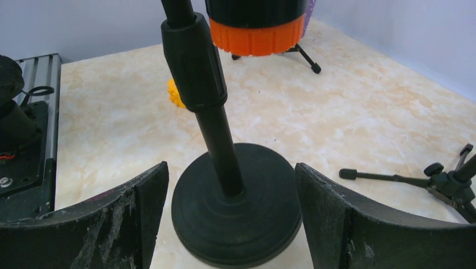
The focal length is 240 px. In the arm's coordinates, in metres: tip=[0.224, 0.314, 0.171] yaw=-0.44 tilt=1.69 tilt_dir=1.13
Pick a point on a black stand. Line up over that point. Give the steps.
Black stand: at (222, 148)
Spot straight below the gripper: (231, 185)
Gap right in the image: about -0.006 m
Gap up in the image: about 0.004 m
Image right, in the arm's axes = (cos(yaw), sin(yaw)) = (cos(-0.44), sin(-0.44)) = (0.905, -0.426)
Image up, in the arm's axes = (-sin(yaw), cos(yaw)) = (0.426, 0.905)
Move = gap right * image right + gap up * image up = -0.006 * (0.905, -0.426) + 0.004 * (0.426, 0.905) = (-0.004, 0.006) m
Target = tip + move = (0.224, 0.314) + (-0.004, 0.006) = (0.220, 0.320) m
Distance to move = sqrt((-0.004)^2 + 0.006^2) = 0.007 m
Lined up before the move (within 0.02 m)? 0.007 < 0.02, so yes
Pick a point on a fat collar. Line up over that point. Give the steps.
Fat collar: at (193, 61)
Spot straight below the gripper: (231, 185)
Gap right in the image: about -0.017 m
Gap up in the image: about 0.003 m
Image right, in the arm's axes = (cos(yaw), sin(yaw)) = (cos(-0.44), sin(-0.44)) = (0.905, -0.426)
Image up, in the arm's axes = (-sin(yaw), cos(yaw)) = (0.426, 0.905)
Move = gap right * image right + gap up * image up = -0.017 * (0.905, -0.426) + 0.003 * (0.426, 0.905) = (-0.014, 0.010) m
Target = tip + move = (0.224, 0.314) + (-0.014, 0.010) = (0.210, 0.324) m
Distance to move = sqrt((-0.014)^2 + 0.010^2) = 0.017 m
Lined up before the move (within 0.02 m)? 0.017 < 0.02, so yes
